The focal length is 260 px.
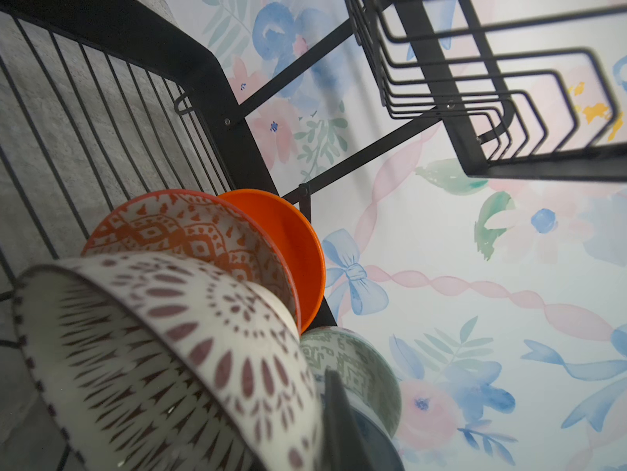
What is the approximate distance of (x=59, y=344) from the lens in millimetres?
96

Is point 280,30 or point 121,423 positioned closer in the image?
point 121,423

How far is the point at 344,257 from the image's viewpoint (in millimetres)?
416

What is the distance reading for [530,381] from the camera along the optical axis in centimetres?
40.4

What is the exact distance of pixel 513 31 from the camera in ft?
0.982

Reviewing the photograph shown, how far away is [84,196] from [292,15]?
0.320 meters

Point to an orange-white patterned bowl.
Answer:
(182,236)

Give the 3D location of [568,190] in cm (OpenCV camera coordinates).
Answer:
(31.7, -5.1, 32.9)

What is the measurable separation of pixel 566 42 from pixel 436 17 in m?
0.141

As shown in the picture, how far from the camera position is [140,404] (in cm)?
11.1

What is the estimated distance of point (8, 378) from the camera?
0.384ft

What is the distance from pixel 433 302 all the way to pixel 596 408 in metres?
0.273

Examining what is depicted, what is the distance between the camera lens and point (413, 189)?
368 millimetres

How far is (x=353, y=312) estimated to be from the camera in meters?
0.438

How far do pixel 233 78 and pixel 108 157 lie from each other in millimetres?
239

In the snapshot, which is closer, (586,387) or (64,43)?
(64,43)

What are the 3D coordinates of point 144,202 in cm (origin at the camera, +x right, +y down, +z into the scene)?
(-7.9, -1.4, 12.3)

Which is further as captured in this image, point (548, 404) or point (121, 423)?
point (548, 404)
